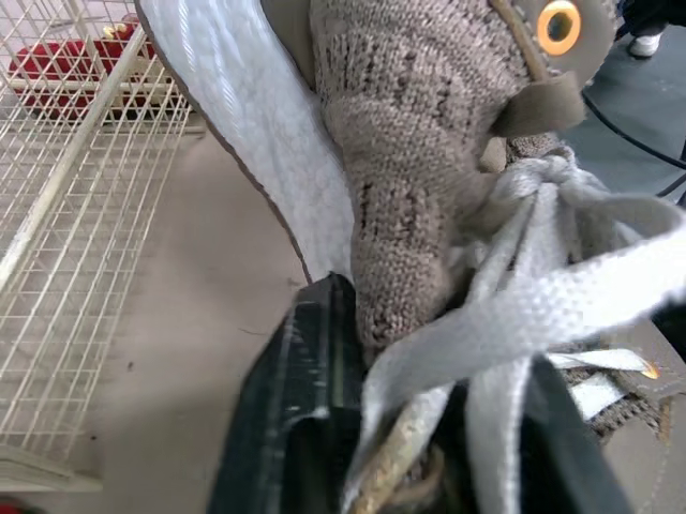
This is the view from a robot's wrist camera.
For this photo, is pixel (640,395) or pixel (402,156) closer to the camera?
Pixel (402,156)
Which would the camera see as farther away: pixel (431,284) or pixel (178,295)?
Pixel (178,295)
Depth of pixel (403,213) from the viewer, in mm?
63 mm
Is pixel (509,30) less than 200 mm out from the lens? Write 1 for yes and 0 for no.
1
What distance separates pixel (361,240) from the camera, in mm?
65 mm
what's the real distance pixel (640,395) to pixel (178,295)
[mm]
232 mm
